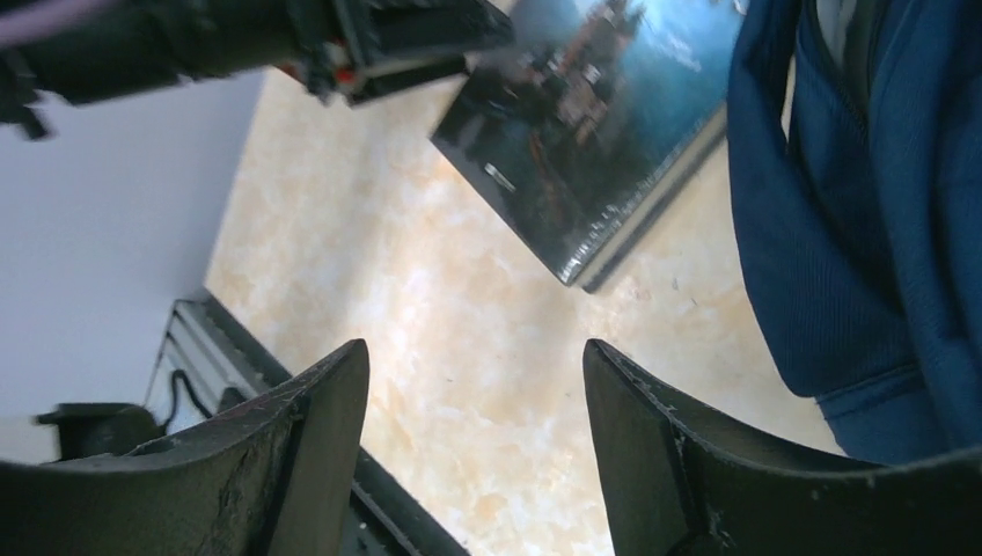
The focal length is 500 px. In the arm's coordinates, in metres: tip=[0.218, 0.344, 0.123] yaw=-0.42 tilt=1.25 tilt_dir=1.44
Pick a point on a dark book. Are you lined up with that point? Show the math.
Dark book: pixel (581, 127)
Where the gripper would land if lowered vertically: (636, 375)
Error right in the image ≈ -0.005 m
Error up in the image ≈ 0.117 m
Image right, in the arm's axes = (cos(yaw), sin(yaw)) = (cos(-0.42), sin(-0.42)) = (0.913, -0.408)
Image up, in the arm's axes = (-sin(yaw), cos(yaw)) = (0.408, 0.913)
Move = error right × image right + error up × image up = -0.005 × (0.913, -0.408) + 0.117 × (0.408, 0.913) = (0.043, 0.109) m
Goal = tip + move = (0.218, 0.344) + (0.043, 0.109) = (0.261, 0.453) m
Distance to move = √(0.043² + 0.109²) = 0.117 m
Lined up (within 0.02 m)? 0.117 ≥ 0.02, so no
